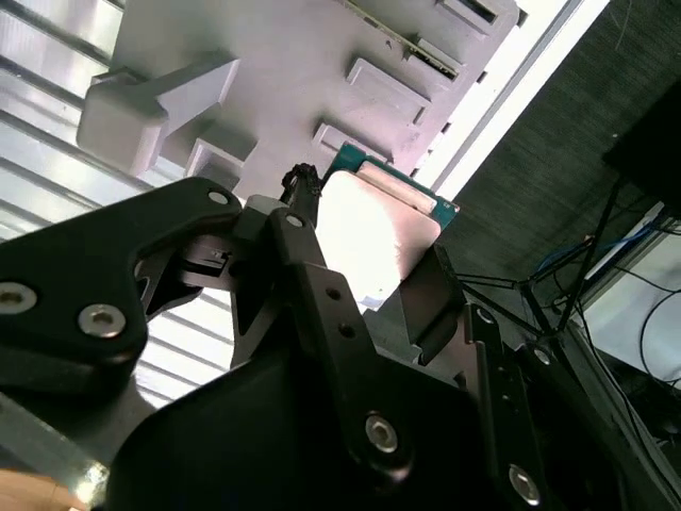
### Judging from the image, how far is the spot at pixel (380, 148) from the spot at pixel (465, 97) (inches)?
My estimate is 2.6 in.

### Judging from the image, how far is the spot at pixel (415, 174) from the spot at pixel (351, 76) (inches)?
My estimate is 3.5 in.

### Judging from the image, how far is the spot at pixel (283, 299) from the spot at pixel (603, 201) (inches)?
My estimate is 53.4 in.

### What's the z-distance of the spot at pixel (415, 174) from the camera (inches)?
I'd say 12.6 in.

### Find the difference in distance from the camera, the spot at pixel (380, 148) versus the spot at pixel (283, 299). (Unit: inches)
Estimated 8.3 in.

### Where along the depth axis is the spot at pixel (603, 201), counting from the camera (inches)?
Maybe 47.2 in.

